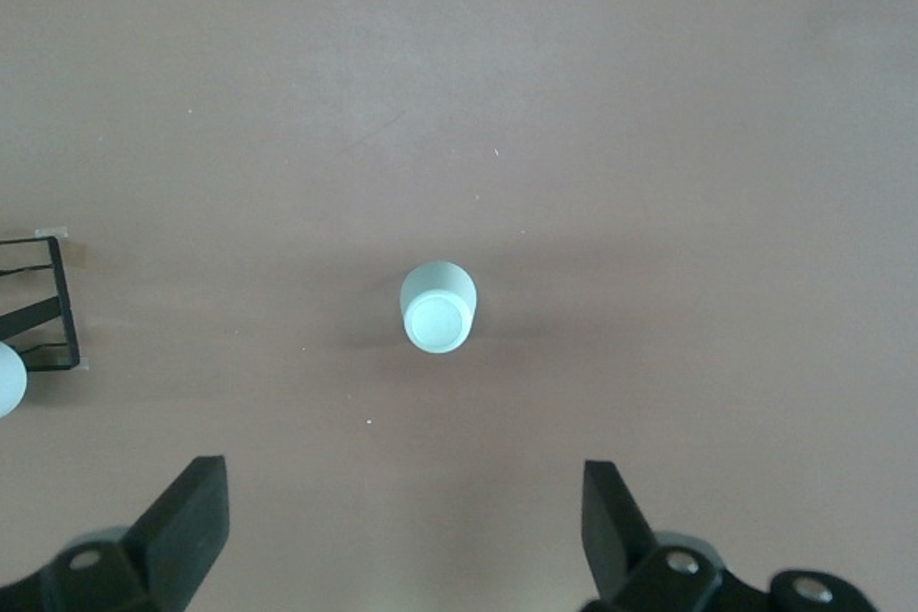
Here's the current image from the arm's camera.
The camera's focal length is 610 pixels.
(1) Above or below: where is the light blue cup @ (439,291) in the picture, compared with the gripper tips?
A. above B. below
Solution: A
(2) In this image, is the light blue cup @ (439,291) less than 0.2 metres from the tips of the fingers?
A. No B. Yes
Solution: A
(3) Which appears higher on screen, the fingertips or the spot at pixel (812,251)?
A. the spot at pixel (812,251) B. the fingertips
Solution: A
